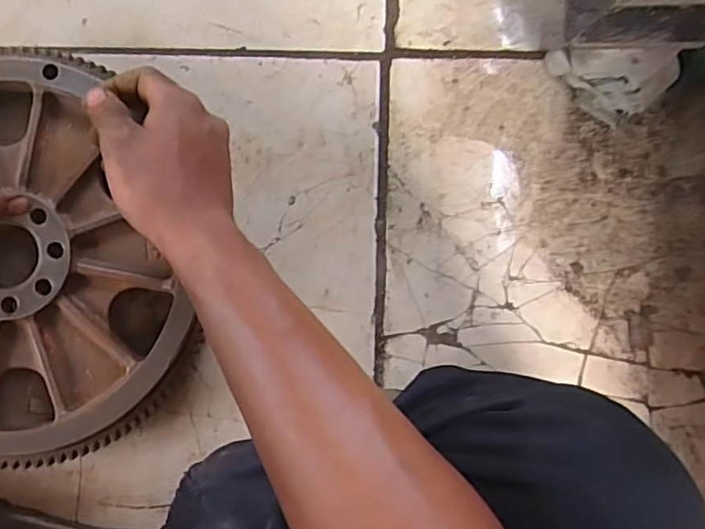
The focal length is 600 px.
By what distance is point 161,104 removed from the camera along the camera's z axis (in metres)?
0.34

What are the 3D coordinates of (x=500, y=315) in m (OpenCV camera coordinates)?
(0.117, 0.043, 0.521)

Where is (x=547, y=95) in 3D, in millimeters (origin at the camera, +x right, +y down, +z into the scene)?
(153, -136, 533)

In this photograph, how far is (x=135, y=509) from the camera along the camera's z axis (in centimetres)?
46.2

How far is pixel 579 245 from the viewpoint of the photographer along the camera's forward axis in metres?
0.53

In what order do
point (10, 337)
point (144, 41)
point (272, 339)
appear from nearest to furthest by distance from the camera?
point (272, 339) → point (10, 337) → point (144, 41)

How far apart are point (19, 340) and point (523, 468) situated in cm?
36.5

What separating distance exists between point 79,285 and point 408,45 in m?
0.33

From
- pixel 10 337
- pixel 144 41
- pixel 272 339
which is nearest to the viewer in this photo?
pixel 272 339

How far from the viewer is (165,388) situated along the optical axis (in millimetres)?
439

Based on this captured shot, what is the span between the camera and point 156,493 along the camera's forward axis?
46.4cm

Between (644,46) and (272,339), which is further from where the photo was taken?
(644,46)

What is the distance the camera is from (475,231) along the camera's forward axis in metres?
0.52

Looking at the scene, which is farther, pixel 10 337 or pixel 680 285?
pixel 680 285

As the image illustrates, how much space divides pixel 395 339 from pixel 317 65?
0.24 m

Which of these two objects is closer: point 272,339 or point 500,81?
point 272,339

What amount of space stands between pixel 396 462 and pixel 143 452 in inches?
11.21

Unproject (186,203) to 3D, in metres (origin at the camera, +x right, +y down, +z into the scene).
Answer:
(-0.091, -0.033, 0.315)

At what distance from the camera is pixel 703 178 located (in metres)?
0.54

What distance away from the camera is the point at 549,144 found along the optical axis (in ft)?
1.74

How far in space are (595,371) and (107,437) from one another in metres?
0.40

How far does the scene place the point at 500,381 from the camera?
13.74 inches
